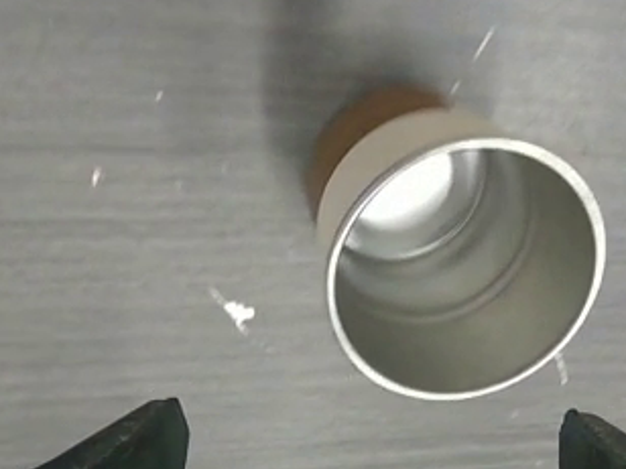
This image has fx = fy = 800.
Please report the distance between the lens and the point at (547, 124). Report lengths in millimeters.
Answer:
The point at (547, 124) sits about 285mm away.
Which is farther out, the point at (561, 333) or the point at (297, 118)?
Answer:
The point at (297, 118) is further.
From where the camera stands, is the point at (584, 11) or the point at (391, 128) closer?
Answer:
The point at (391, 128), it seems.
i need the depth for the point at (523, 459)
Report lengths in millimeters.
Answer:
345mm or so.
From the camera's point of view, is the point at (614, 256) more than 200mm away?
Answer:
yes
